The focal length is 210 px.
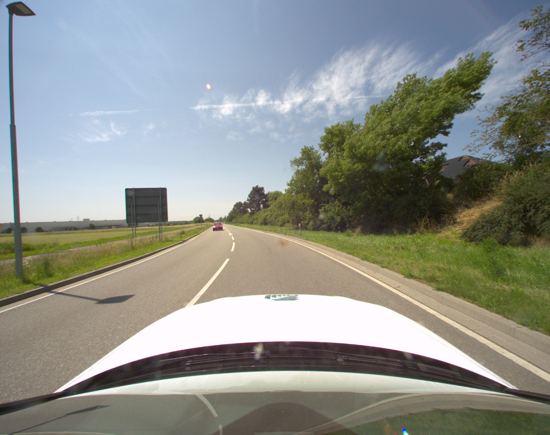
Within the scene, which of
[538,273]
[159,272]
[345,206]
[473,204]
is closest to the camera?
[538,273]

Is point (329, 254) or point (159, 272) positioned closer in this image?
point (159, 272)

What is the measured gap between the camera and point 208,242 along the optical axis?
52.5 ft

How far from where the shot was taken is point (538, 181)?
8735 millimetres

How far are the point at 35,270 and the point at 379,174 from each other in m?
18.6

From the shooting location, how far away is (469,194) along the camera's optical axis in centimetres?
1193

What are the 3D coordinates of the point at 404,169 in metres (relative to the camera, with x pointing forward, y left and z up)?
(13.00, -7.96, 2.92)

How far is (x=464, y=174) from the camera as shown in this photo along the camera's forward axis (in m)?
12.2

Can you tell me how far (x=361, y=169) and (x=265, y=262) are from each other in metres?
9.75

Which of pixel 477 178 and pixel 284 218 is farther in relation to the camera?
pixel 284 218

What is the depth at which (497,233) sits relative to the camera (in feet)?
25.4

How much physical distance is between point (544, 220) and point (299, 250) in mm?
8893

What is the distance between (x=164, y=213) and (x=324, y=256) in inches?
622

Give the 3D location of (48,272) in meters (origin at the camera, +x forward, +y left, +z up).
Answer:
(6.56, 7.33, -1.76)

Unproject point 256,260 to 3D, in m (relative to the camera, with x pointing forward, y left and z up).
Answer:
(7.64, 0.81, -1.62)

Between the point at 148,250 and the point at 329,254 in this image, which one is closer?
the point at 329,254

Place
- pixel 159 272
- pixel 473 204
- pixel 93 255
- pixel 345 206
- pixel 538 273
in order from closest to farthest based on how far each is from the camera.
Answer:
pixel 538 273
pixel 159 272
pixel 93 255
pixel 473 204
pixel 345 206

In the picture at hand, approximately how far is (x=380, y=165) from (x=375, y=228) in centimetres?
436

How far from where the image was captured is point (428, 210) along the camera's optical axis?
11.7 m

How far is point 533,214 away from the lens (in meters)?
7.59

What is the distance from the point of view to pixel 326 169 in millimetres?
15751

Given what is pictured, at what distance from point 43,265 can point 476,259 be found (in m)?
12.1

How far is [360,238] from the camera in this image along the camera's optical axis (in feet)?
41.0
